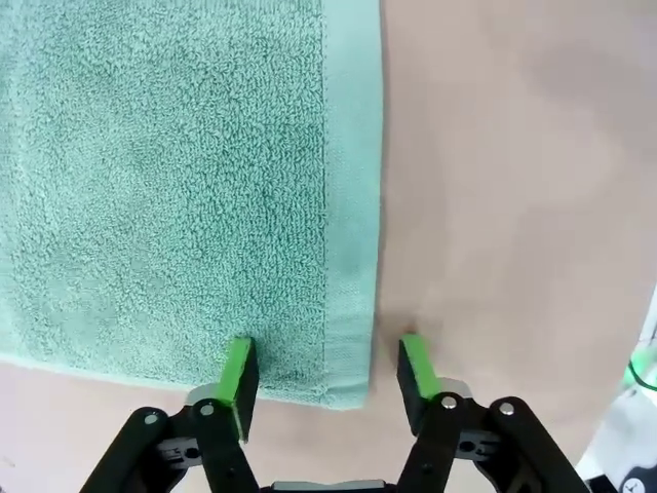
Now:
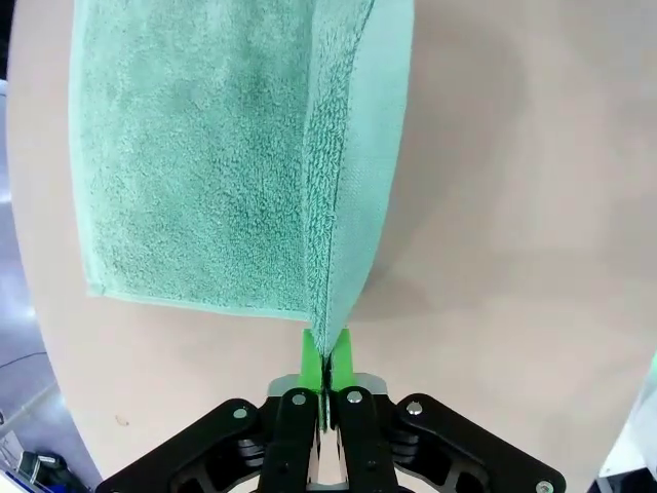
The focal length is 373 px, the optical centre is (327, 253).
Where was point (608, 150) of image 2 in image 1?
[535, 113]
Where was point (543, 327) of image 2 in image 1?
hidden
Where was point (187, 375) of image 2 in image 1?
[34, 427]
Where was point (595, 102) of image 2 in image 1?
[509, 32]
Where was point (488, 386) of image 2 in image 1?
[362, 460]
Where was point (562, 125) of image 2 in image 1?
[444, 75]
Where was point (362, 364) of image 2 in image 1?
hidden
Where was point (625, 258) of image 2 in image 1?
[568, 285]
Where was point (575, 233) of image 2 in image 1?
[478, 256]
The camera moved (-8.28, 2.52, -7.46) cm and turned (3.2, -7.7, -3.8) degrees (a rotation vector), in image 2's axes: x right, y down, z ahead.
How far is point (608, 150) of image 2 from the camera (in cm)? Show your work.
Same point in image 1: (535, 113)
Lens distortion: too large to triangulate
Estimated depth ≈ 18.1 cm
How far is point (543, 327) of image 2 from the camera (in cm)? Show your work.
Same point in image 1: hidden, so can't triangulate
Estimated depth ≈ 22.2 cm
